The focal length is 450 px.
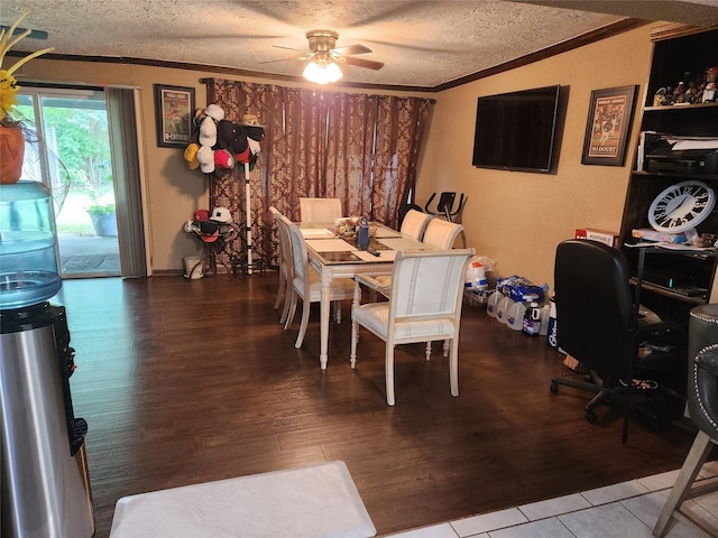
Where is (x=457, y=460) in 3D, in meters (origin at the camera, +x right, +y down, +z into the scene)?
(0.49, 0.96, 2.26)

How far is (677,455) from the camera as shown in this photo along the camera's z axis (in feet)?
7.71

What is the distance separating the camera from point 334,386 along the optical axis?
2.93m

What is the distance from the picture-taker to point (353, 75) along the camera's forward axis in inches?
205

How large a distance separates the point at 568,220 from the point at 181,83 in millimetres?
4229

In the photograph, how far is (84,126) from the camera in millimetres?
4887

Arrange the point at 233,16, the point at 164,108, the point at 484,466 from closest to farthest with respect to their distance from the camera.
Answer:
the point at 484,466, the point at 233,16, the point at 164,108

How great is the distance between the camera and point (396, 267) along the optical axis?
2.58 meters

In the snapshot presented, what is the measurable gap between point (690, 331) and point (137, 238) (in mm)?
5090

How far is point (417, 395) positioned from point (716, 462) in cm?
157

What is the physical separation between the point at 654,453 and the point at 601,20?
281 centimetres

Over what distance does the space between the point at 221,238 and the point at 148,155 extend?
120 centimetres

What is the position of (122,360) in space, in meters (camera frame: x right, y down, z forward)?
(-1.65, 0.64, 3.15)

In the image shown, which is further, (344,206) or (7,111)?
(344,206)

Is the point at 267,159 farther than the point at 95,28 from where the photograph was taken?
Yes

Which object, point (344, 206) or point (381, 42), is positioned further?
point (344, 206)

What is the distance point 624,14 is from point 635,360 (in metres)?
1.76

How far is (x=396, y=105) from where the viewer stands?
19.0 ft

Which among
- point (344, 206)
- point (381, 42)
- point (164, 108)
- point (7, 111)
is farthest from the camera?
point (344, 206)

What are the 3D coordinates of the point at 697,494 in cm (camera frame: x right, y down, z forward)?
(141, 94, 187)

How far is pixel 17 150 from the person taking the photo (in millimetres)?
1501

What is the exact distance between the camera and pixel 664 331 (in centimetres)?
234

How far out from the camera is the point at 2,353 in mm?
1433
